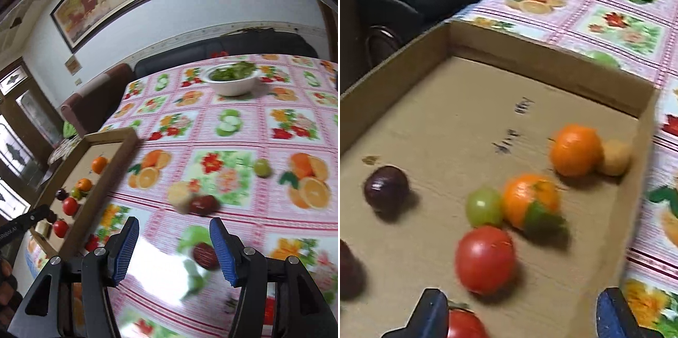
depth reading for the green grape at (484, 206) ... 21.5 cm.
range to the cardboard tray at (635, 191) ... 21.9 cm.
the small yellowish fruit at (614, 157) camera distance ... 25.5 cm.
distance the green grape at (484, 206) to the cardboard tray at (635, 191) ... 9.1 cm.
